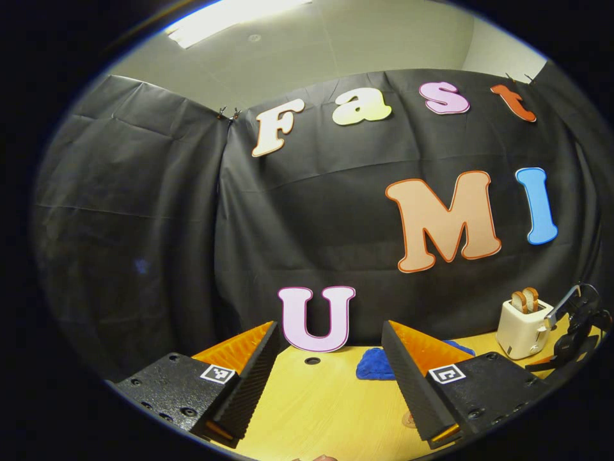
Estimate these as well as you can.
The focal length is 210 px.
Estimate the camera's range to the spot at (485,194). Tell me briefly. Depth: 441 millimeters.
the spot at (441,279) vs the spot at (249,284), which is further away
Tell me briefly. The spot at (249,284), I'd say.
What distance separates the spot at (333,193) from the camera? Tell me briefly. Maybe 658 millimeters.
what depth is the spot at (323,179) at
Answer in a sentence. I'd say 678 millimeters.
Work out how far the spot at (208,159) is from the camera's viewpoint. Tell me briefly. 805 millimeters.
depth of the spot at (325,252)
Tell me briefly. Around 664 millimeters.
